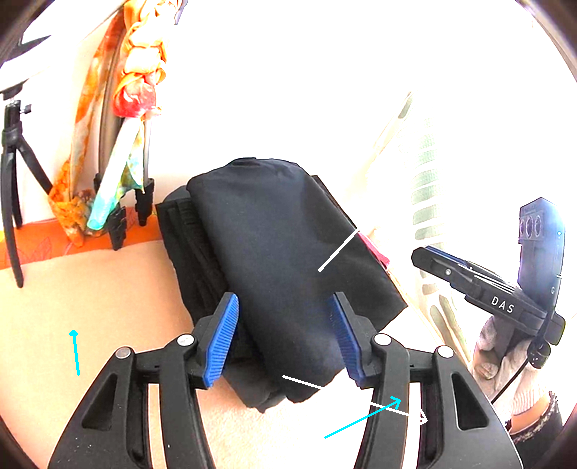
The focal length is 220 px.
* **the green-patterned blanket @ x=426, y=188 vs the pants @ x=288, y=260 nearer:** The pants.
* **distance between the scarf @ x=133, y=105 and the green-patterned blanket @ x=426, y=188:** 56 centimetres.
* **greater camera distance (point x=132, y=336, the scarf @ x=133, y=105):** Point x=132, y=336.
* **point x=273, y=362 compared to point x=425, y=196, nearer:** Point x=273, y=362.
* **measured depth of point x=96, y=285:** 18 centimetres.
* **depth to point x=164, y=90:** 20 centimetres.
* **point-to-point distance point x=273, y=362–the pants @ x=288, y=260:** 9 centimetres.
